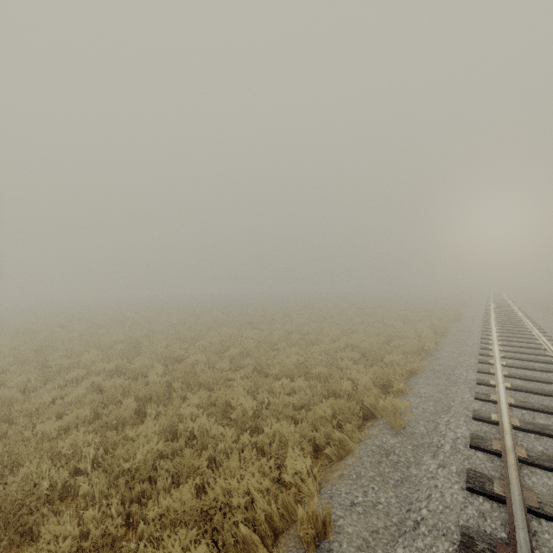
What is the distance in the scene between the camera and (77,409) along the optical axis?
638 centimetres

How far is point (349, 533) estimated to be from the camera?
120 inches

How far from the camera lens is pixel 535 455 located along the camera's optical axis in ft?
13.2

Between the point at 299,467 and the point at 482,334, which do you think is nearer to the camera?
the point at 299,467

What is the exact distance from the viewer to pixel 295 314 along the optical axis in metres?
23.5

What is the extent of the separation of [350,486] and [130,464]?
3334mm

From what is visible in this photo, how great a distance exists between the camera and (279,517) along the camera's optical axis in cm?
348

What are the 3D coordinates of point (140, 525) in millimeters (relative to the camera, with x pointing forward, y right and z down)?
(3412, -1679, 3076)

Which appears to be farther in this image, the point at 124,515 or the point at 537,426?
the point at 537,426

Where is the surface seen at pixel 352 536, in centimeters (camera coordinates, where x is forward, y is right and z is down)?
(302, 83, 283)

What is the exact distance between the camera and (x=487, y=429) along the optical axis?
4.86 m

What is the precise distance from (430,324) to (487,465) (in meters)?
14.0

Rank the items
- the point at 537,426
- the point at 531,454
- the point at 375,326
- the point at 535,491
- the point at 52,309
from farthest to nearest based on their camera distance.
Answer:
the point at 52,309
the point at 375,326
the point at 537,426
the point at 531,454
the point at 535,491

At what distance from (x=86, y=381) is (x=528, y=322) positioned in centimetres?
2024

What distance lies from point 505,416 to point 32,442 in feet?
28.0

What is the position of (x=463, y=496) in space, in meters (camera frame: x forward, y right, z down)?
(3.35, 2.27, 2.67)

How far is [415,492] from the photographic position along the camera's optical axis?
11.8 ft

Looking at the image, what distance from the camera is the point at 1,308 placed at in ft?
96.8

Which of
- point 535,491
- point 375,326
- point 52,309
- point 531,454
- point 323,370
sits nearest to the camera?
point 535,491

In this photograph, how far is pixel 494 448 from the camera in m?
4.20

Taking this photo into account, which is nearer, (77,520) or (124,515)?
(77,520)

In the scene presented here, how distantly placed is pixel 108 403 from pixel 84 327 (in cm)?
1343
